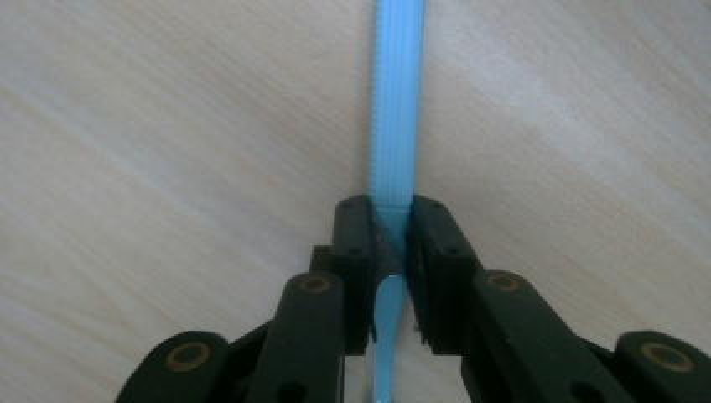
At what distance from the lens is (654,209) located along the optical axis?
11.1cm

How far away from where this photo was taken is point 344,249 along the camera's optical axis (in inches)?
2.89

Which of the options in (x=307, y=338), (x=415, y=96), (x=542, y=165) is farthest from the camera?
(x=542, y=165)

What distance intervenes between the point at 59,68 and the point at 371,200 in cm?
10.1

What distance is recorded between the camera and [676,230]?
112 millimetres

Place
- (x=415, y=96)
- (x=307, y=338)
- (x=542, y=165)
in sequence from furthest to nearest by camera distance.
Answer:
(x=542, y=165) > (x=415, y=96) > (x=307, y=338)

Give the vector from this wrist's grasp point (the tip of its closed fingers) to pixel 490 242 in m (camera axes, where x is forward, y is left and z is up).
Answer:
(0.003, -0.034, -0.007)

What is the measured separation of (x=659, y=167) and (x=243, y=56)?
0.127 metres

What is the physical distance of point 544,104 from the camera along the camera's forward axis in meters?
0.105

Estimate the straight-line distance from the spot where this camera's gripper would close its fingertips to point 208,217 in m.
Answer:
0.056

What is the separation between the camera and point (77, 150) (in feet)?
0.373

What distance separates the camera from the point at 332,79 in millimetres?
105

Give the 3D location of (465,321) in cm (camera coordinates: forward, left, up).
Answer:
(7.3, -2.2, -2.4)

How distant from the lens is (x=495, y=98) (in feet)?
0.344

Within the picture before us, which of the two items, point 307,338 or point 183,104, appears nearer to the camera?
point 307,338

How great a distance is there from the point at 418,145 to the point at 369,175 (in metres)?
0.017

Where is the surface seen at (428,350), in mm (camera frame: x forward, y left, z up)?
(123, -25, -51)

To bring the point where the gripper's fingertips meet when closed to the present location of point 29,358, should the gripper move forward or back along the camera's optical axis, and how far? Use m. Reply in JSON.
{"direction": "forward", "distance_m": 0.022}

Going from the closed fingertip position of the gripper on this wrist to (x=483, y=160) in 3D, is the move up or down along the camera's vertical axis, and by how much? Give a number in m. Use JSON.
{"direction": "up", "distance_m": 0.019}

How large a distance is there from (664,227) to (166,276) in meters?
0.161

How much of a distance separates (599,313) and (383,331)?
7.6cm

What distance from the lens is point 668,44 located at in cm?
9.9

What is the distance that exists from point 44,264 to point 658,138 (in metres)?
0.200

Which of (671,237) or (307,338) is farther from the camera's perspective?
(671,237)

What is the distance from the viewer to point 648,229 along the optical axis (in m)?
0.112

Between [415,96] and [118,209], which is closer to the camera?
[415,96]

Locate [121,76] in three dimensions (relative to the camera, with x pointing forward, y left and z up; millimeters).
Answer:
(108, 69, 37)
